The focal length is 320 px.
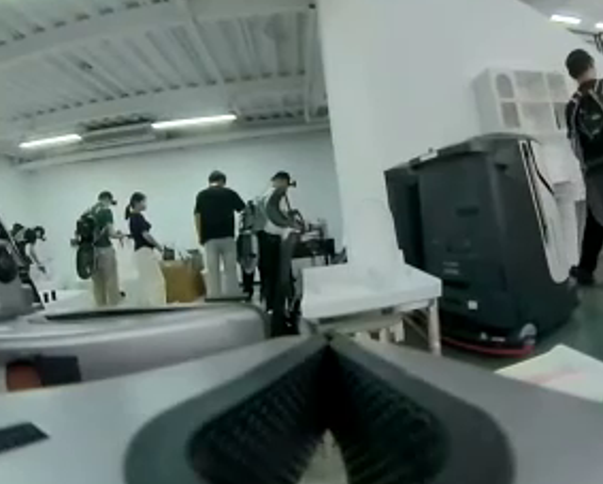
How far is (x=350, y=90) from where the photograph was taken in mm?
1710

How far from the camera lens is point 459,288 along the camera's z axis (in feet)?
4.793

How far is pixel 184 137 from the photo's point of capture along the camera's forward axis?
4311mm

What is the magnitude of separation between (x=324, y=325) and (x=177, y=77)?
11.590 feet

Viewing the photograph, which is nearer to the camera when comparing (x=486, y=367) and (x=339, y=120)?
(x=486, y=367)

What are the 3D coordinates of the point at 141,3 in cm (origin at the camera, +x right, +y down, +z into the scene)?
(-133.7, -181.9, 199.2)

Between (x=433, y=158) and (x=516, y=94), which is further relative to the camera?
(x=516, y=94)

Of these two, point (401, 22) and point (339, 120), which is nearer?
point (339, 120)

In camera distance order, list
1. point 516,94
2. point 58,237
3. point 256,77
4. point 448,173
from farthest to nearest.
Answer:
point 58,237 → point 256,77 → point 516,94 → point 448,173

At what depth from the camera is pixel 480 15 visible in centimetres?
241.4

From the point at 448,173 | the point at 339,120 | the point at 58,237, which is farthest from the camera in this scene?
the point at 58,237

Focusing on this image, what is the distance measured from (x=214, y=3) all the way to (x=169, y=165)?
2.804 metres

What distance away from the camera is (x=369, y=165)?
67.69 inches

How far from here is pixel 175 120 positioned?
393.1cm

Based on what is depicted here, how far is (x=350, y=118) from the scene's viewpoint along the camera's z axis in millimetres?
1724

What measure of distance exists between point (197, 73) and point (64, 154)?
2.646 metres

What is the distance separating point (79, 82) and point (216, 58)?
5.523 feet

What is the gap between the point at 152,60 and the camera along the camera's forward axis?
2904 millimetres

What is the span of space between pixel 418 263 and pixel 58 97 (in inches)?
175.71

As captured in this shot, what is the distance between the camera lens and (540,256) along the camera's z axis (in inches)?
51.14

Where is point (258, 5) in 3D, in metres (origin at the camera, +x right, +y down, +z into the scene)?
(-0.367, -1.767, 2.013)

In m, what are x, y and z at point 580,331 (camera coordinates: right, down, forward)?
(1.348, 0.508, 1.260)

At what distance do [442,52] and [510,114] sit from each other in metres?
0.850
